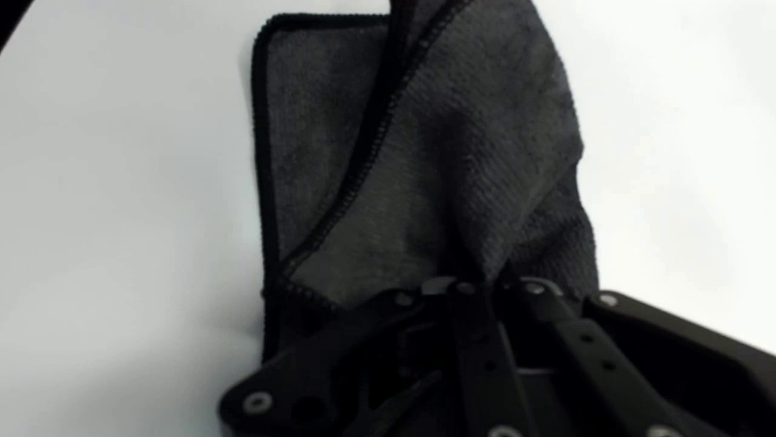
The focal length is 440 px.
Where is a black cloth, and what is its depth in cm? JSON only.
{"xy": [419, 141], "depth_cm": 14.5}
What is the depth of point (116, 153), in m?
0.183
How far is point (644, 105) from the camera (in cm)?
19.9
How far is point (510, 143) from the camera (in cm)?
13.5
